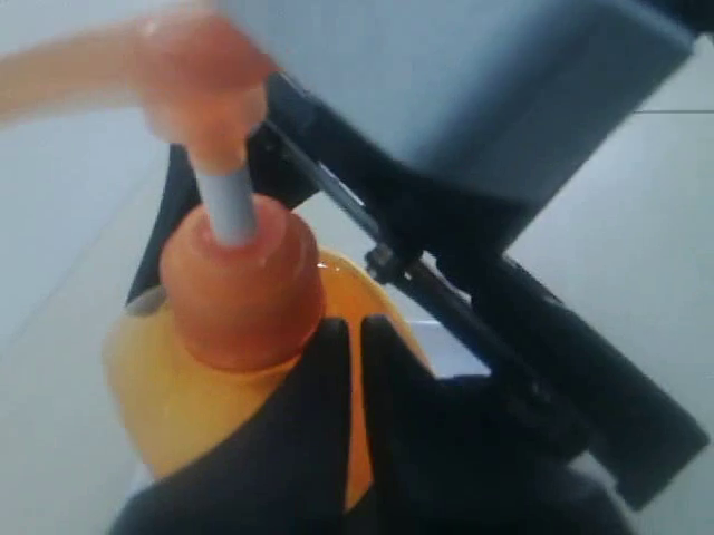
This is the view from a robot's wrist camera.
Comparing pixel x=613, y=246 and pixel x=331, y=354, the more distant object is pixel x=613, y=246.
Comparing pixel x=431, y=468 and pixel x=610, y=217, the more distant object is pixel x=610, y=217.
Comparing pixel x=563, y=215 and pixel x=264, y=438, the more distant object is pixel x=563, y=215.
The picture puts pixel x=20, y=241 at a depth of 18.8 inches.
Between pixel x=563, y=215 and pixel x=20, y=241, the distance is 19.8 inches.
